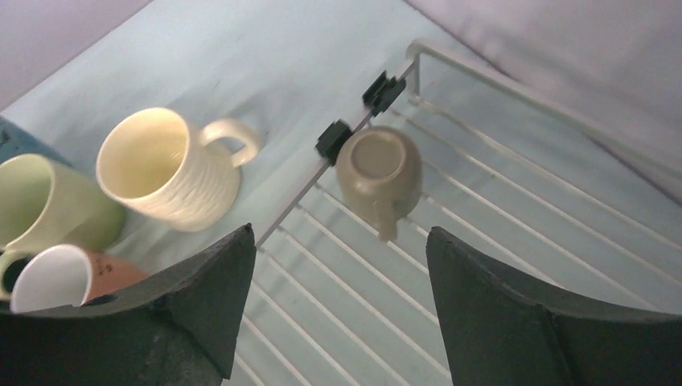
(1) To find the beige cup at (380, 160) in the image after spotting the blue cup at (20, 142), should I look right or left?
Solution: right
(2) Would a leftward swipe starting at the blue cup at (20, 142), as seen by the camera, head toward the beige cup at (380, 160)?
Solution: no
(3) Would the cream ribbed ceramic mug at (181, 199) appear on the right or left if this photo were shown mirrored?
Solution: right
